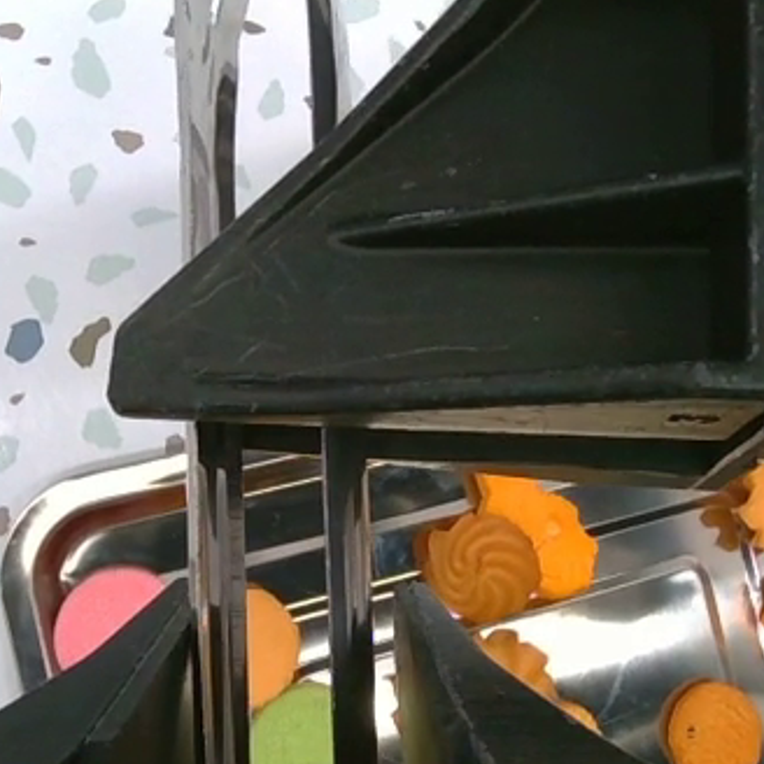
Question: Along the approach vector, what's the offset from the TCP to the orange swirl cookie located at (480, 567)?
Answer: 102 millimetres

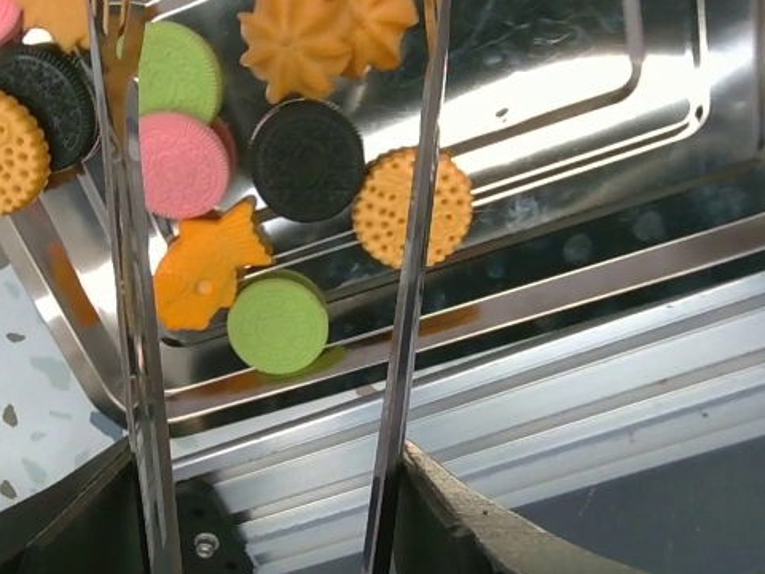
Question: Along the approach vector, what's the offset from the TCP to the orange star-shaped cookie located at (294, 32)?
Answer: 139 millimetres

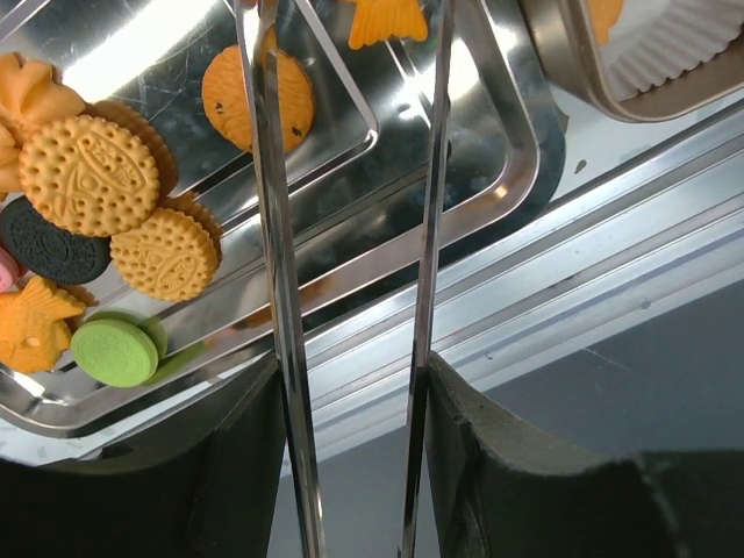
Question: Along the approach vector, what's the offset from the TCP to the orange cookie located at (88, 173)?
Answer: 72 millimetres

